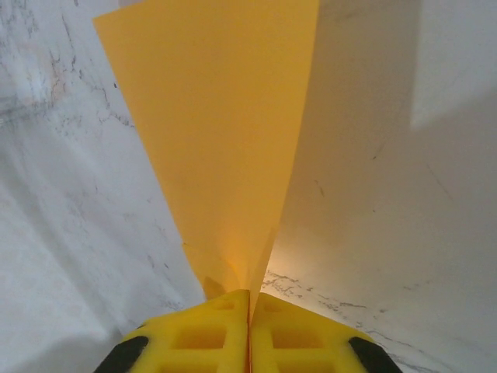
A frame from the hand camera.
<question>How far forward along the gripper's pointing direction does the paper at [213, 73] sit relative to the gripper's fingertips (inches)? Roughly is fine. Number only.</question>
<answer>1</answer>
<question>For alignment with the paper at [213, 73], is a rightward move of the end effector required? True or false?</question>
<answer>false</answer>
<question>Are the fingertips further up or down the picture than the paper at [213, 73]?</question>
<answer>down</answer>
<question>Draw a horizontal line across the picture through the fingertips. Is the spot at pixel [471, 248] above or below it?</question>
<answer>above</answer>
